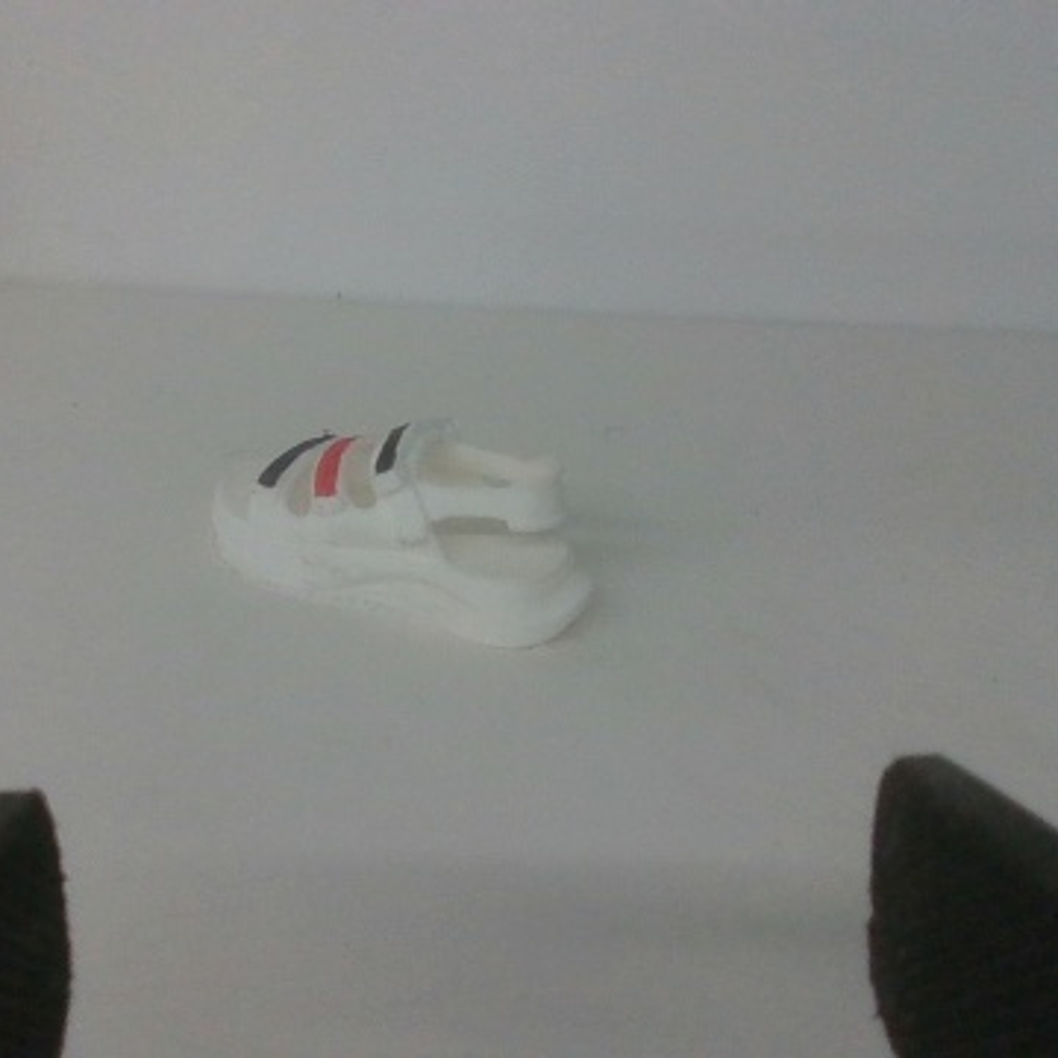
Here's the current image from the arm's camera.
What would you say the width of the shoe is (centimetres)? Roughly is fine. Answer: 6
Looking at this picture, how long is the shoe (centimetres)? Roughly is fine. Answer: 11
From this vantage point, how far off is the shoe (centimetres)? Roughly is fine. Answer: 40
